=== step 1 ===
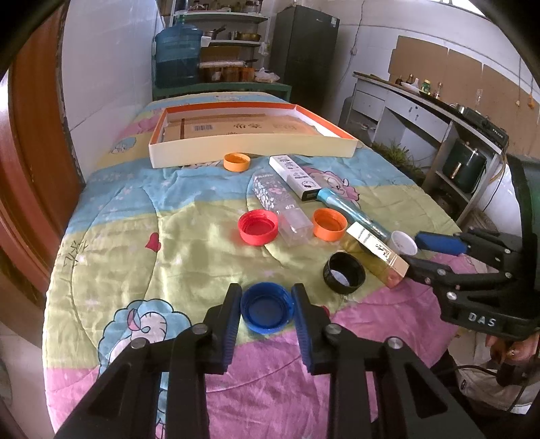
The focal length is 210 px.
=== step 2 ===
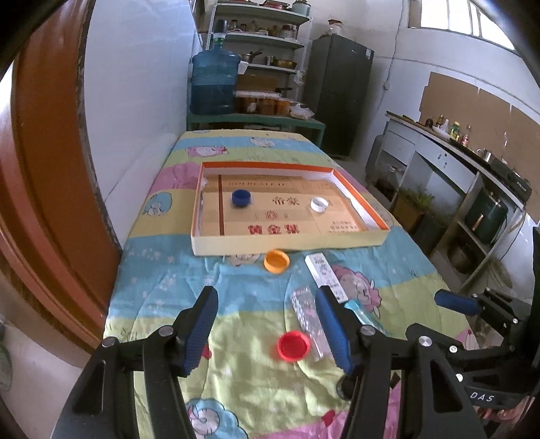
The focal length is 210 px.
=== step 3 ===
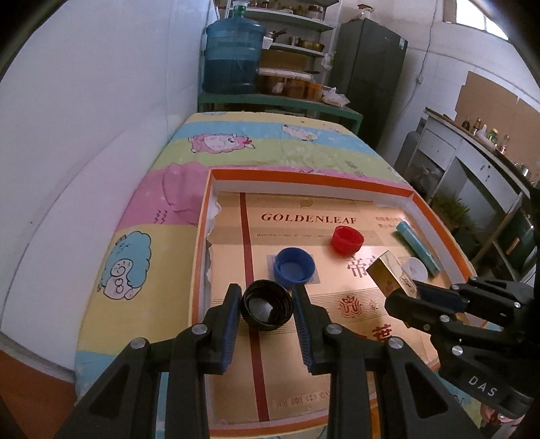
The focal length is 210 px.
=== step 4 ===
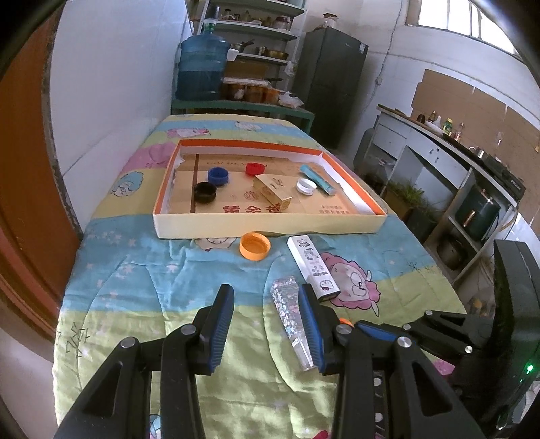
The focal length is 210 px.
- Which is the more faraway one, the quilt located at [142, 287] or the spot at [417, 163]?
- the spot at [417, 163]
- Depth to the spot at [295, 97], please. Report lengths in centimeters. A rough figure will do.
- 104 centimeters
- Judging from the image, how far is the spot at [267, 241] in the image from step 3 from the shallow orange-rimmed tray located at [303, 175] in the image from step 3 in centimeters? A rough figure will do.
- 10 centimeters
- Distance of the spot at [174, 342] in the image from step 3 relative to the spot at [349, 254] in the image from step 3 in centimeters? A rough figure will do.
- 16 centimeters
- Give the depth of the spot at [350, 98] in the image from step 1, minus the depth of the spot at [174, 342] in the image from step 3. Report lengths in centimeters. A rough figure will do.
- 141 centimeters
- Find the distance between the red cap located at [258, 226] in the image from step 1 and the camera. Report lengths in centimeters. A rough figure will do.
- 16 centimeters
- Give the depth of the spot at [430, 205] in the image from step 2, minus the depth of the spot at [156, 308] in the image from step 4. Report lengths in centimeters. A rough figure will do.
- 99 centimeters
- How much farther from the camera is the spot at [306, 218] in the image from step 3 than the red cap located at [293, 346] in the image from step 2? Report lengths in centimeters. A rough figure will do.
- 4 centimeters
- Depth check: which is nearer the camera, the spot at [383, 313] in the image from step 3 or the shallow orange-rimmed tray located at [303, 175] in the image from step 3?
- the spot at [383, 313] in the image from step 3
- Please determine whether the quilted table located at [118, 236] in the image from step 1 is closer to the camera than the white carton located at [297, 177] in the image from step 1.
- yes
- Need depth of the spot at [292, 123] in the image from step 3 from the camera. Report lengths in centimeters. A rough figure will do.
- 50 centimeters
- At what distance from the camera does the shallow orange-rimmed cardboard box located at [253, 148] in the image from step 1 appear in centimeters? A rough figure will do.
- 24 centimeters
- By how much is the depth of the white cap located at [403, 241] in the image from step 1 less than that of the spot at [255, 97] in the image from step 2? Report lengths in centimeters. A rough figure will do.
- 82 centimeters
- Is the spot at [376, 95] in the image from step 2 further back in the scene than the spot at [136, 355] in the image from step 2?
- yes
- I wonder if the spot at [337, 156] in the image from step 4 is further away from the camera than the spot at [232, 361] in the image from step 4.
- yes
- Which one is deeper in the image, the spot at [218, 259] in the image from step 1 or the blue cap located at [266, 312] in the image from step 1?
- the spot at [218, 259] in the image from step 1
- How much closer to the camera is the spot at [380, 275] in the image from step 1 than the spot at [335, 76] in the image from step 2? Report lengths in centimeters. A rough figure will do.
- 143 centimeters
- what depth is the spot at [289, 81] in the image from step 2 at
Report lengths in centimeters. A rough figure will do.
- 186 centimeters
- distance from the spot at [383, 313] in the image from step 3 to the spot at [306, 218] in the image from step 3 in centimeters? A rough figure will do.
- 12 centimeters
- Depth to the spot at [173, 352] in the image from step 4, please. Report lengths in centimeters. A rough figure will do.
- 6 centimeters
